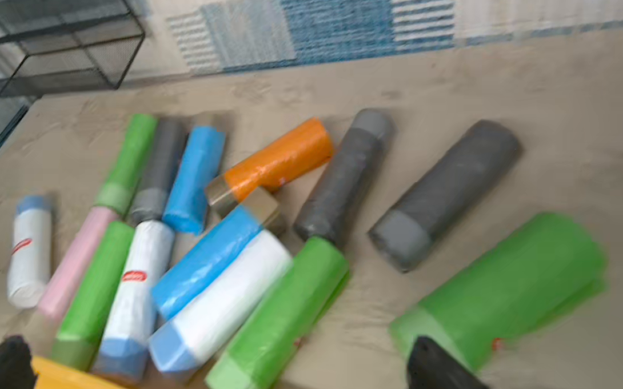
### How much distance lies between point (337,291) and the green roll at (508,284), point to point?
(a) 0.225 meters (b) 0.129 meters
b

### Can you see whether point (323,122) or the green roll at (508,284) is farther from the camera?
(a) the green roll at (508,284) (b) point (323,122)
b

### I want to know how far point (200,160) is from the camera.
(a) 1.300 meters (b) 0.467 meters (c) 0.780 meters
b

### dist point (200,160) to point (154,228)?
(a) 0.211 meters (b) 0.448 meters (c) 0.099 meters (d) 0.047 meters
c

